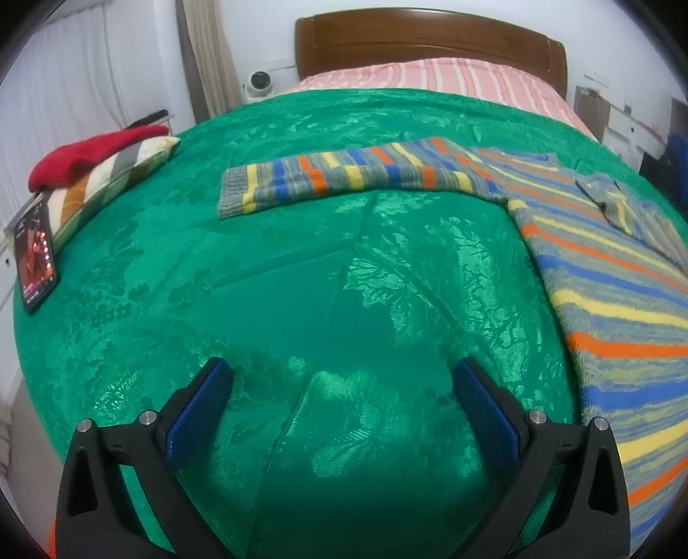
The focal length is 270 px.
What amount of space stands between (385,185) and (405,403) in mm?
163

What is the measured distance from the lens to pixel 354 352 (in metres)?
0.11

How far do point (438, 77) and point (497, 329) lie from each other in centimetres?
146.9

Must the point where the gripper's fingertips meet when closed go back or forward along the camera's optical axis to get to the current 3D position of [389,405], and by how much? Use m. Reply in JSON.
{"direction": "back", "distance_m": 0.041}

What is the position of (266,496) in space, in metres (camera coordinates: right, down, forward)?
(-0.026, 0.072, 0.067)

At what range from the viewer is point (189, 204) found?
215 millimetres

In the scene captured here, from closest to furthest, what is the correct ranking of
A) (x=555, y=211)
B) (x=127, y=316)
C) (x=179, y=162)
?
(x=127, y=316) → (x=555, y=211) → (x=179, y=162)

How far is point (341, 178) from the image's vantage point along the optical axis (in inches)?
7.72

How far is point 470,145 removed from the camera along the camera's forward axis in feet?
0.92

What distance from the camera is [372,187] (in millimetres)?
198

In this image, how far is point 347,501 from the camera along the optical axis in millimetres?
66

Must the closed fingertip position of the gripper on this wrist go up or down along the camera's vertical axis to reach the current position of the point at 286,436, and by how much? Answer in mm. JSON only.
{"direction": "down", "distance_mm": 19}

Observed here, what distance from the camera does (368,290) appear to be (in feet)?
0.42

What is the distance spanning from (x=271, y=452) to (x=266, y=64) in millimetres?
2295

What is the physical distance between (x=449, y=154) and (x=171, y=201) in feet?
0.98

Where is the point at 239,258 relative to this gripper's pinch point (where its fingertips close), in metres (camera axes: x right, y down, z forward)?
(-0.062, -0.051, 0.020)

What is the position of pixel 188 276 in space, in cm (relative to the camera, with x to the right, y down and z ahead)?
(-9.4, -0.5, 14.3)

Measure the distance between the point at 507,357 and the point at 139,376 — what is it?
0.17 meters

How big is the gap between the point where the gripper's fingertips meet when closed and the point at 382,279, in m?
0.04

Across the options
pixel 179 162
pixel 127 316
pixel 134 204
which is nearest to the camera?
pixel 127 316

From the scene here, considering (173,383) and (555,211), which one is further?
(555,211)

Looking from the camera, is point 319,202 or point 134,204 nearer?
point 319,202

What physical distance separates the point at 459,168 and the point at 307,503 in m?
0.27

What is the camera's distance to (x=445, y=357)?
100mm

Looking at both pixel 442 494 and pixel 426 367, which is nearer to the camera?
pixel 442 494

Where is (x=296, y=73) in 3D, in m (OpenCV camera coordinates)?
(-0.345, -1.550, 1.477)

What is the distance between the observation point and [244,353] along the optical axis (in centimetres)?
10.7
